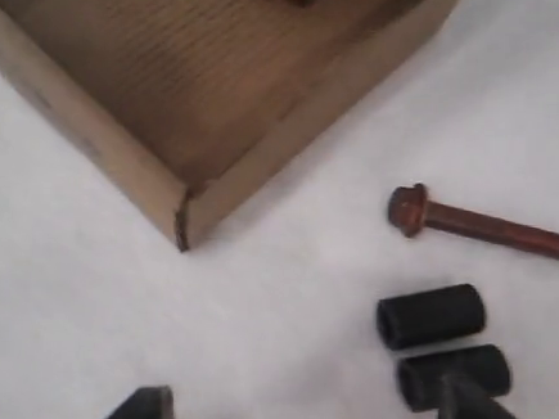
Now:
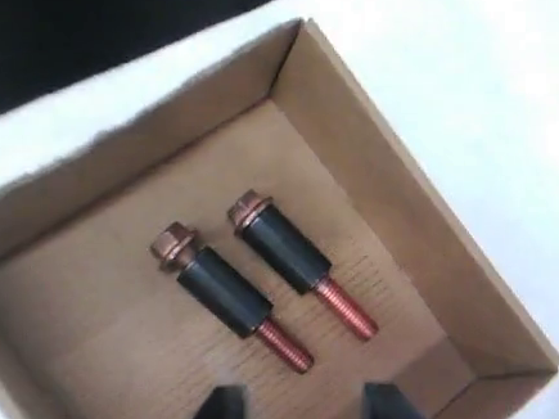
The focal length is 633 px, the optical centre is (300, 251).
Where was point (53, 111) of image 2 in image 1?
out of view
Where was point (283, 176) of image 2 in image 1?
out of view
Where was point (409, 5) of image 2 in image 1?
out of view
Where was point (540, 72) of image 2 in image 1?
out of view
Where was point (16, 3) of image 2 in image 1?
out of view
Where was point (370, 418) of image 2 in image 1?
on the gripper
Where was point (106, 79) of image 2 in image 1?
out of view
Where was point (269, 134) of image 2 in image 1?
out of view
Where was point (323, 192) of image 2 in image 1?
out of view
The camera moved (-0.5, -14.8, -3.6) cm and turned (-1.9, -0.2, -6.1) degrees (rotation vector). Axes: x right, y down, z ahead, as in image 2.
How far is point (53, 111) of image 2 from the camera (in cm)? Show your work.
Same point in image 1: out of view, so can't triangulate
Depth: about 27.8 cm
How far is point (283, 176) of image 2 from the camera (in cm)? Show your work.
Same point in image 1: out of view, so can't triangulate
Depth: about 29.7 cm
